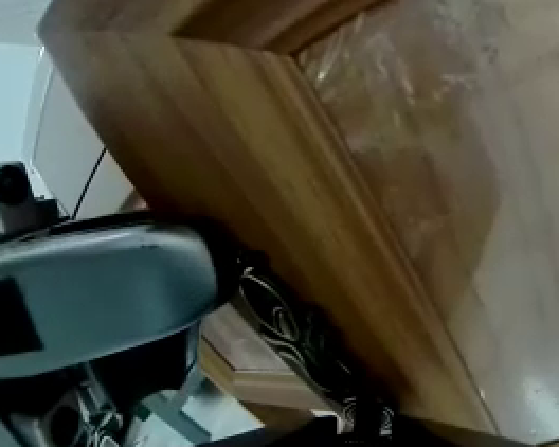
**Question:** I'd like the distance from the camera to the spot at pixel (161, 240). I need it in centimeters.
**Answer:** 8.3 cm

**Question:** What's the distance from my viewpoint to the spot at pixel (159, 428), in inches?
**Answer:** 49.3 in

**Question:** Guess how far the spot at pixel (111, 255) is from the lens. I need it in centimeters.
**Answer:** 8.0 cm

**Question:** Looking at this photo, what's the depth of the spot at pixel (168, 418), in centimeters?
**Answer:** 93.6 cm

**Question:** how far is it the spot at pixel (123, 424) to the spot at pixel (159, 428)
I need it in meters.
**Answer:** 0.355 m

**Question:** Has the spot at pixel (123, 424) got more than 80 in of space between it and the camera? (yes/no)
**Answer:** no

